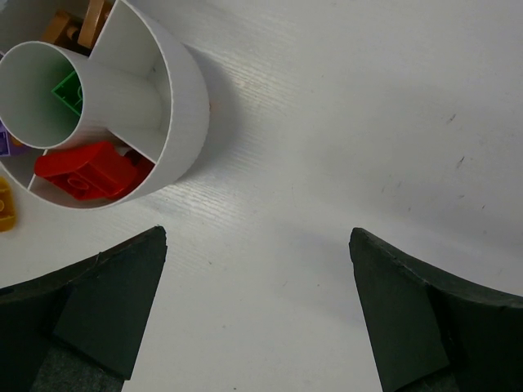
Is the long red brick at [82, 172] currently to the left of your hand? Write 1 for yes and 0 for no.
1
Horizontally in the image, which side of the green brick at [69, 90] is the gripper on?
right
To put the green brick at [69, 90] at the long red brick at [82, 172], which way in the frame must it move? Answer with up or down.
down
